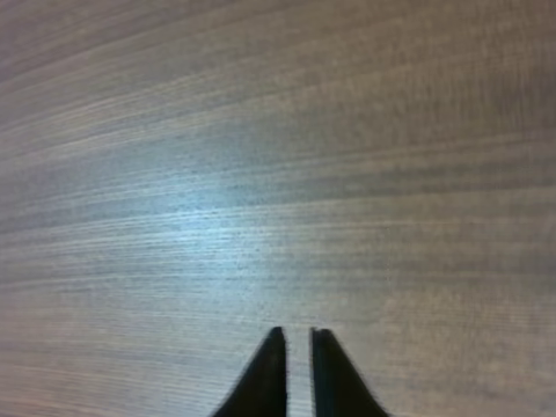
Q1. Pick the nearer of the surface at [13, 371] and the surface at [546, 314].
A1. surface at [546, 314]

Q2. Which one is farther, camera-wise: the surface at [58, 233] or the surface at [470, 353]?
A2. surface at [58, 233]

Q3. Please tell me the depth of the surface at [291, 390] as seen from the camera. Measure in cm. A rough figure will do. Leave out the unit.
A3. 22

Q4. the depth at the surface at [392, 241] in cm? A rough figure will do. Leave out the unit.
A4. 19

Q5. how far between the surface at [546, 314] and the surface at [291, 390]
Measure in cm. A rough figure will do. Leave out the unit.
A5. 14

